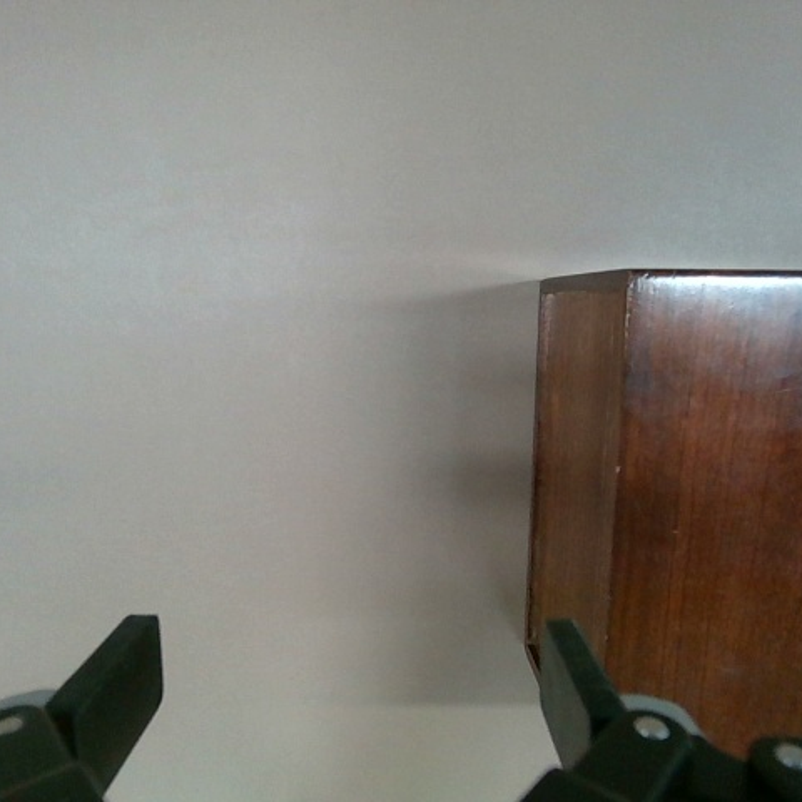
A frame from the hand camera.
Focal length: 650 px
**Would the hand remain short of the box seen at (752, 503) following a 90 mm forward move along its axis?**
yes

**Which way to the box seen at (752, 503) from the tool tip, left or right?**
Pretty sure it's right.

